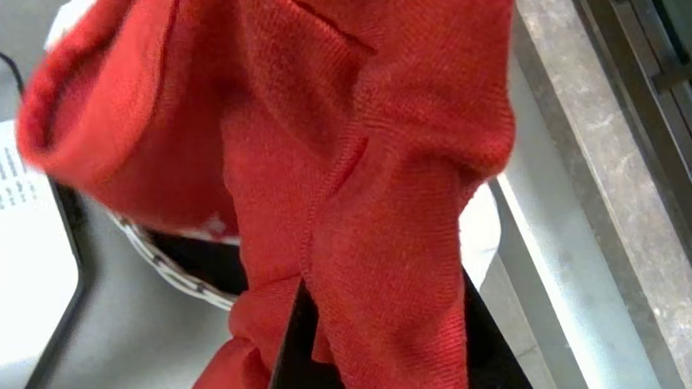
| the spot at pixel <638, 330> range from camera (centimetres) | 72 |
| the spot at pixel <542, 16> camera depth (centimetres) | 71 |
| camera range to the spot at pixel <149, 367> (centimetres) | 71 |
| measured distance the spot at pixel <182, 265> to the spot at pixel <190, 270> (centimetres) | 1 |
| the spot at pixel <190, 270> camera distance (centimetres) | 48 |
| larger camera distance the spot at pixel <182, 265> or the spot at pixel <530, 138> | spot at pixel <530, 138> |
